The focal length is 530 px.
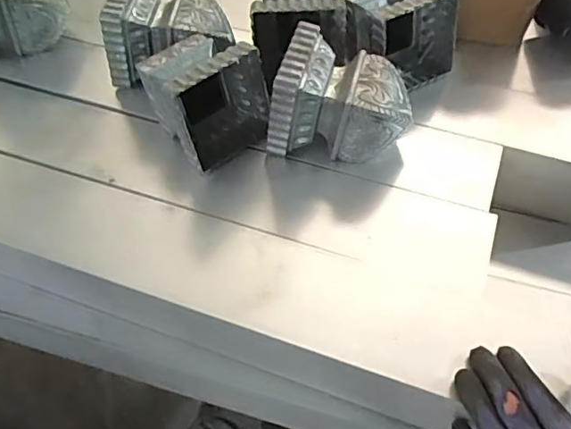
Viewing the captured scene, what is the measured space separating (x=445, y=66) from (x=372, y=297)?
0.32 m

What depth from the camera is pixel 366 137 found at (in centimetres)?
54.5

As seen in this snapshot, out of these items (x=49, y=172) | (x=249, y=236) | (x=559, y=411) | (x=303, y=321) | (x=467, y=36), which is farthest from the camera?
(x=467, y=36)

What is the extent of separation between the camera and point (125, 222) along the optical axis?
21.75 inches

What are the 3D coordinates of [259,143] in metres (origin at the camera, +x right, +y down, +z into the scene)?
(-0.030, -0.082, 0.606)

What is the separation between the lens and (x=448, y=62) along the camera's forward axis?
24.90 inches

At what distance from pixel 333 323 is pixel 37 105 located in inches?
18.27

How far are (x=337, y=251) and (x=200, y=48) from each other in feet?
0.88

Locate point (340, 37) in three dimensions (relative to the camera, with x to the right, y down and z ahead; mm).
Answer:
(65, -211, 619)

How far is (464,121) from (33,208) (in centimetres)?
51.7

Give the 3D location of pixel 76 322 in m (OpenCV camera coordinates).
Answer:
(-0.233, 0.120, 0.605)

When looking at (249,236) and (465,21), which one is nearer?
(249,236)

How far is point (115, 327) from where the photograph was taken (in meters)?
0.59

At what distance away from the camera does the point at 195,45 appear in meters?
0.58

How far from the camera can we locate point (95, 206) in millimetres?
570

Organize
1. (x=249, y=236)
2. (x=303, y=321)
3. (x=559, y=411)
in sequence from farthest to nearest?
(x=249, y=236) → (x=303, y=321) → (x=559, y=411)

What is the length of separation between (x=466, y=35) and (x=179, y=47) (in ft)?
1.20

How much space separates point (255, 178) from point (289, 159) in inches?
1.69

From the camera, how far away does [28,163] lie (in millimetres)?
613

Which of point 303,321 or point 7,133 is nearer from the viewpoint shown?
point 303,321

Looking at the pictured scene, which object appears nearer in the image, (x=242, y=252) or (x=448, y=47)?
(x=242, y=252)

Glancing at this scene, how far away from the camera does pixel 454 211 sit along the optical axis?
53.8 centimetres

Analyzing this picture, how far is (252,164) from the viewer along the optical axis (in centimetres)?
58.9
